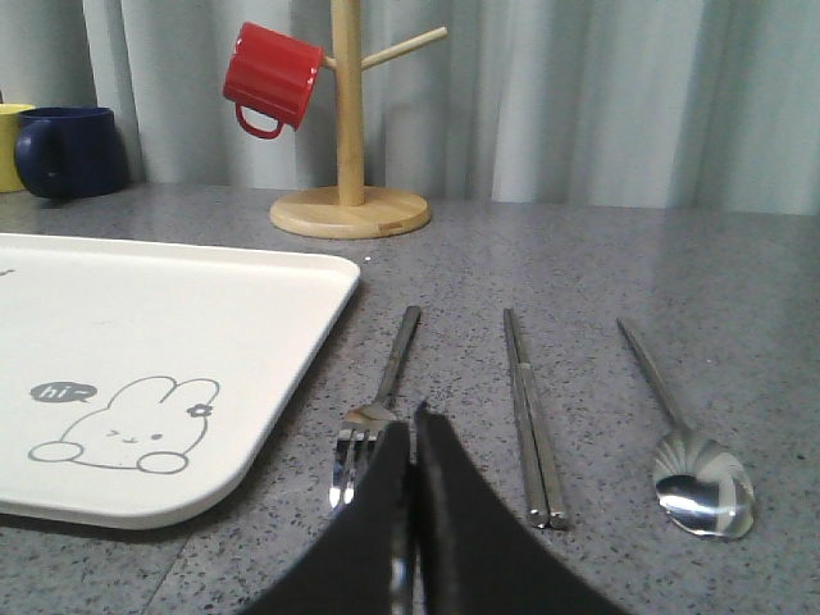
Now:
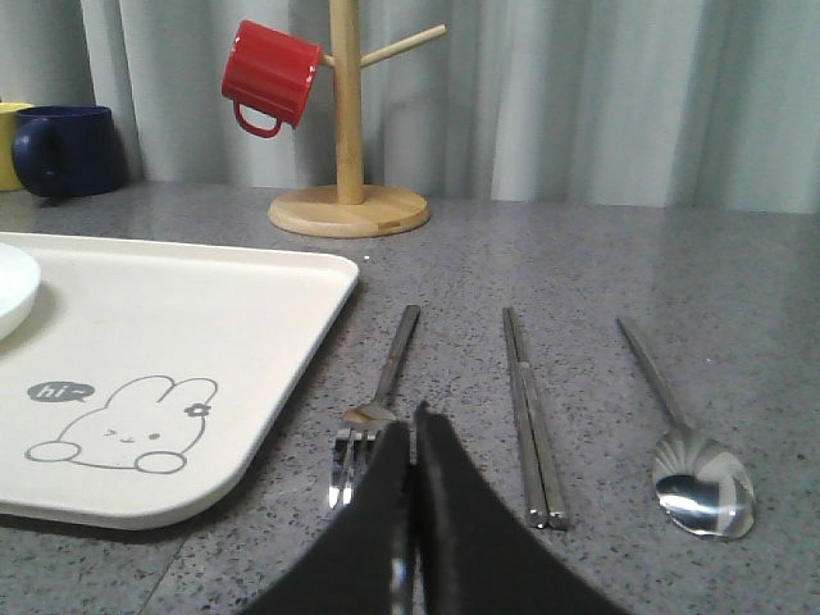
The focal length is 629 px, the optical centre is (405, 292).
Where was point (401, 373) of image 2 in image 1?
[402, 374]
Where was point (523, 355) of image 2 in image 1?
[523, 356]
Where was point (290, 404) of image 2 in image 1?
[291, 404]
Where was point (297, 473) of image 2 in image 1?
[299, 473]
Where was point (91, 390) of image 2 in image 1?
[93, 390]
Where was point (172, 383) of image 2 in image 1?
[174, 384]
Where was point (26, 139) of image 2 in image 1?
[28, 140]
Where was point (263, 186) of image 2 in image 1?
[264, 187]
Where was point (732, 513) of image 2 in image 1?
[731, 513]
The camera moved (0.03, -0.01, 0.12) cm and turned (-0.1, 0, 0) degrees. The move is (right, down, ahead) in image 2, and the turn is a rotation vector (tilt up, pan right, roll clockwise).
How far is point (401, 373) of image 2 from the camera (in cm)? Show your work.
Match in image 1: (402, 374)
Lens distortion: small
Without the rotation = (402, 374) rotated by (0.1, 0, 0) degrees = (402, 373)
Parallax in x = 402 − 401 = 1 px, too small to triangulate
Depth by eye ≈ 33.0 cm
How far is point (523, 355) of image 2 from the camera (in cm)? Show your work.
Match in image 1: (523, 356)
Lens distortion: small
Without the rotation = (523, 356) rotated by (0.1, 0, 0) degrees = (523, 355)
Parallax in x = 523 − 523 = 0 px, too small to triangulate
Depth by eye ≈ 34.6 cm
